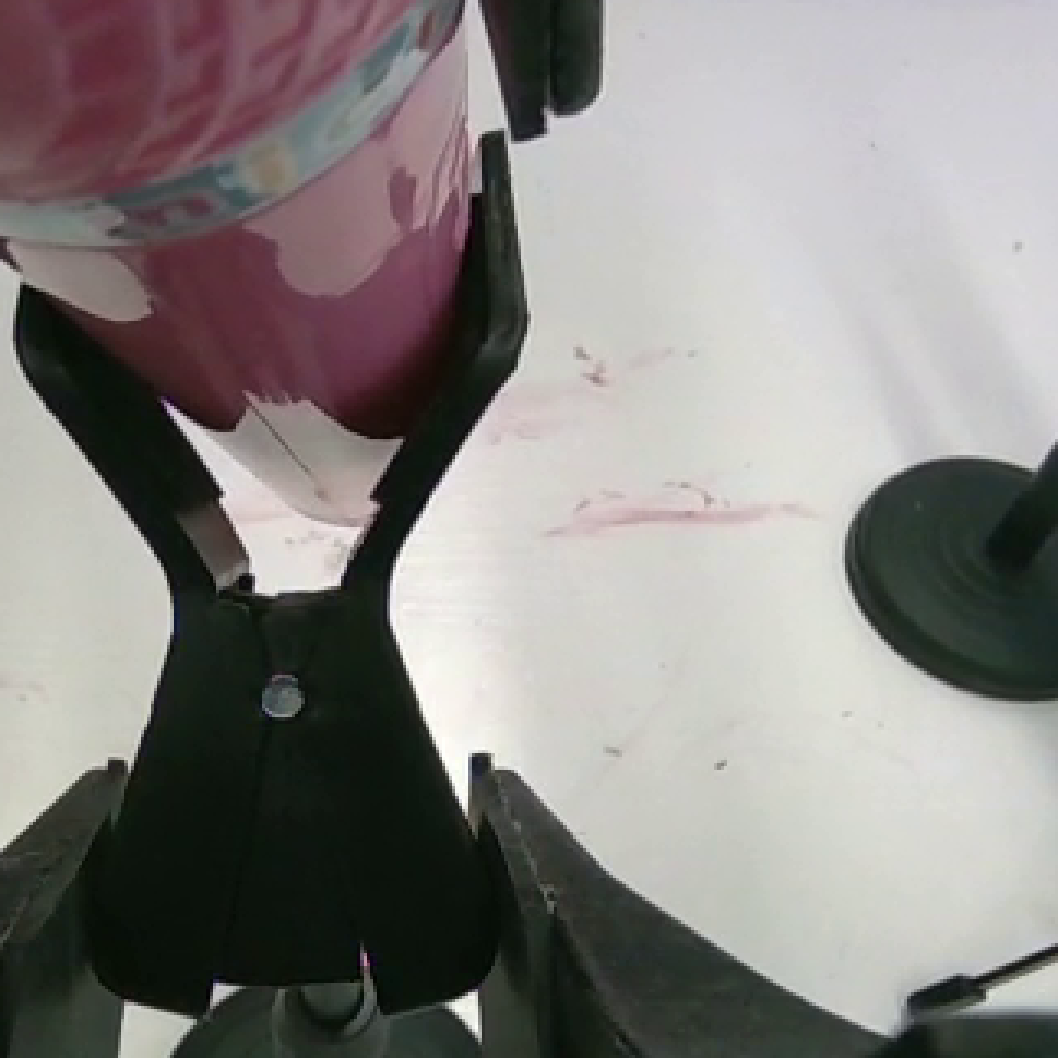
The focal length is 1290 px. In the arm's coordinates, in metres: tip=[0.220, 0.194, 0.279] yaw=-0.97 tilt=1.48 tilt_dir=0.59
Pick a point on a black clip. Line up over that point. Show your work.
Black clip: at (280, 774)
Where the gripper would land: (307, 802)
Gap right in the picture ≈ -0.003 m
Gap up in the picture ≈ -0.008 m (as if seen from straight overhead; perspective puts the point's pixel above the landing spot)
Picture right, in the arm's axes = (cos(yaw), sin(yaw)) = (cos(-0.97), sin(-0.97)) = (0.565, -0.825)
Picture up, in the arm's axes = (-sin(yaw), cos(yaw)) = (0.825, 0.565)
Move = gap right × picture right + gap up × picture up = -0.003 × (0.565, -0.825) + (-0.008) × (0.825, 0.565) = (-0.008, -0.002) m
New position = tip + move = (0.220, 0.194) + (-0.008, -0.002) = (0.212, 0.192) m
Length of the move = √((-0.008)² + (-0.002)²) = 0.008 m
Lined up before moving (within 0.02 m)? 0.008 < 0.02, so yes
